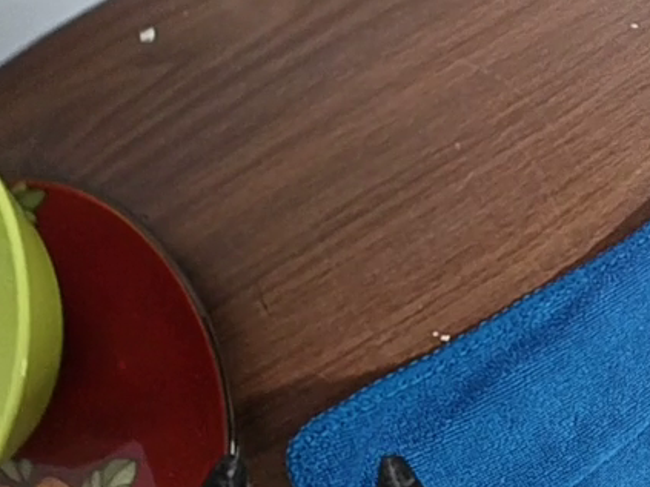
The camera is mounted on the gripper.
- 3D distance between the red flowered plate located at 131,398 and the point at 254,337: 0.04 m
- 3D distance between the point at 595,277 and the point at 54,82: 0.22 m
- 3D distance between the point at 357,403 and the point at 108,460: 0.08 m
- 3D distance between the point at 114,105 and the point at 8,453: 0.13 m
